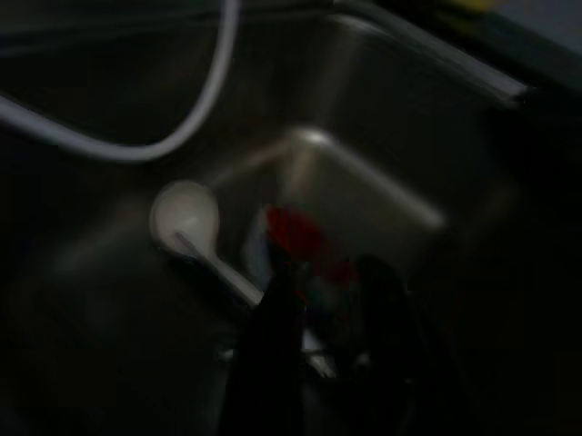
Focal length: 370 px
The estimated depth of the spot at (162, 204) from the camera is 33.9 centimetres.
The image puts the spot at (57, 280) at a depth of 29.1 centimetres.
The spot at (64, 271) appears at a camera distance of 29.6 centimetres.
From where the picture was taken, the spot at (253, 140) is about 47.2 centimetres away.
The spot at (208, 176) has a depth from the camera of 42.1 centimetres.
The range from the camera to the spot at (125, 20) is 25.4 centimetres.
